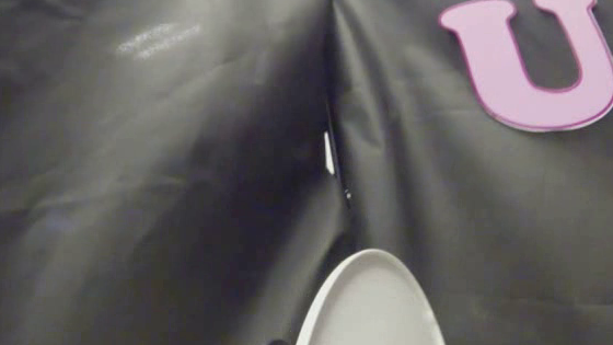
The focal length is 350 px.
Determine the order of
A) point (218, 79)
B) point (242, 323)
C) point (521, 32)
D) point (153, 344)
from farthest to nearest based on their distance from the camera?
point (521, 32) > point (218, 79) > point (242, 323) > point (153, 344)

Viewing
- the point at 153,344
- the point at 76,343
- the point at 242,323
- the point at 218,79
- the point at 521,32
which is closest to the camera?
the point at 76,343

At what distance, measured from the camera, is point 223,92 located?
391mm

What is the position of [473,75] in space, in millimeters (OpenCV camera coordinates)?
(263, -189, 501)

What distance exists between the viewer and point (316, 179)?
1.618 ft

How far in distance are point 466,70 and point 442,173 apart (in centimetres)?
20.3

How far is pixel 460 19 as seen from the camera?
0.525 meters

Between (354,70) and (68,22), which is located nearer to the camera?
(68,22)

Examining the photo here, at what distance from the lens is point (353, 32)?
2.079 ft

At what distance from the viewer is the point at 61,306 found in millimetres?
217

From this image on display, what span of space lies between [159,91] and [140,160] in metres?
0.096

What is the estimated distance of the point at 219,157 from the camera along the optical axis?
362 mm

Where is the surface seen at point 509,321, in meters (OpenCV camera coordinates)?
(0.296, 0.231, 0.400)

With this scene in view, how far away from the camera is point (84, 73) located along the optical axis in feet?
0.998

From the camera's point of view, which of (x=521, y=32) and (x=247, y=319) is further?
(x=521, y=32)

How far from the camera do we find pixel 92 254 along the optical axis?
0.250 metres

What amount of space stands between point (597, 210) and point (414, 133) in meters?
0.313

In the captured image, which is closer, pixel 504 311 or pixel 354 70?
pixel 504 311

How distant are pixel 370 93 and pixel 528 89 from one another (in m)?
0.263

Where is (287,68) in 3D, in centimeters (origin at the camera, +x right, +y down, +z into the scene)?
(-2.7, -17.3, 48.8)

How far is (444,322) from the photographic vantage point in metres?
0.452

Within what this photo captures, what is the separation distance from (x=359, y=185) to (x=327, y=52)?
0.301 m

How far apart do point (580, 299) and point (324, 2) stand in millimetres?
732
